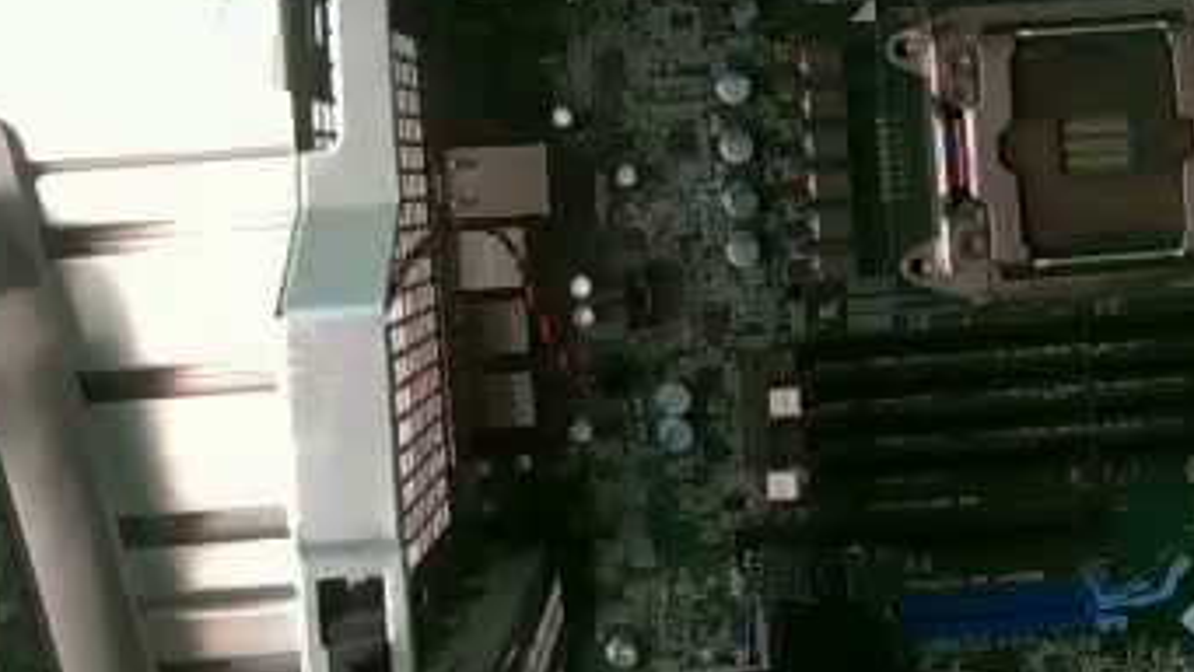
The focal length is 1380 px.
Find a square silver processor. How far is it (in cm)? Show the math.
Location: (1097, 145)
Endpoints: (1083, 1), (1101, 288)
Size in pixels = √((1101 - 1083)² + (288 - 1)²) = 288 px
Real size ≈ 7.4 cm
Distance = focal length · real size / size in pixels = 1380 · 7.4 / 288 = 35.5 cm
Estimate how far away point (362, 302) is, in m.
0.204
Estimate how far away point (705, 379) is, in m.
0.353
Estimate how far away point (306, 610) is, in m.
0.203
